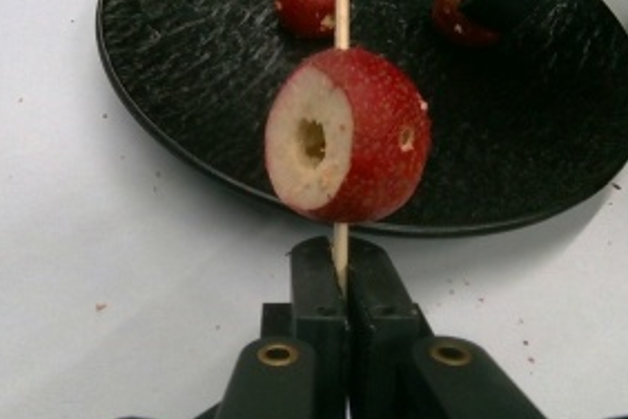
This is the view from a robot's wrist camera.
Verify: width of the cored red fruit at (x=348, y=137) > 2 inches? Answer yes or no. no
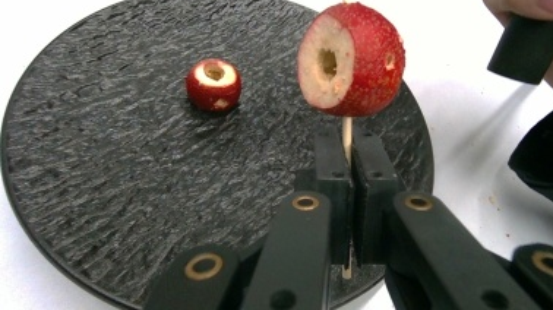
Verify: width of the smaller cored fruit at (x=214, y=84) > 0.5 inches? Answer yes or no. yes
